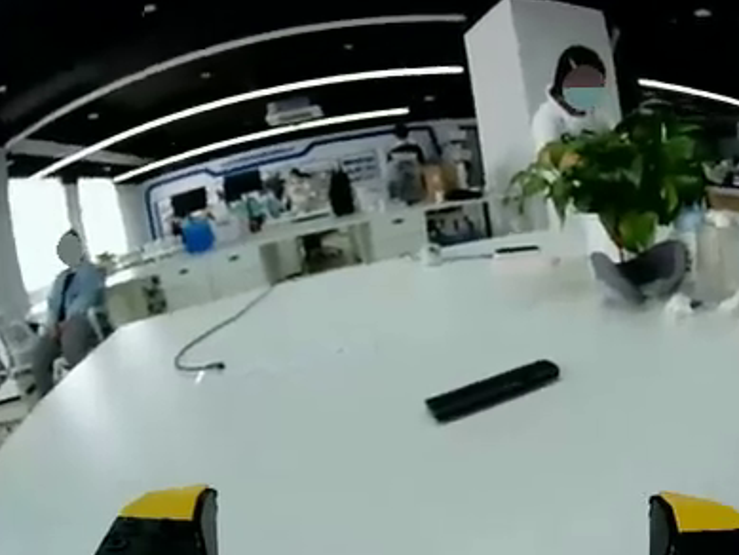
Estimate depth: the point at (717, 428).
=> 23.0 centimetres
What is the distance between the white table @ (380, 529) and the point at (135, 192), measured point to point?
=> 615.2 centimetres
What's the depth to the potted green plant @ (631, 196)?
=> 54.2 centimetres
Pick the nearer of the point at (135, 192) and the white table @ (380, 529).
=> the white table @ (380, 529)
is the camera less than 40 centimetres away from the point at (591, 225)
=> no
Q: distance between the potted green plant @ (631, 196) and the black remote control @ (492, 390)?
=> 42.0 centimetres
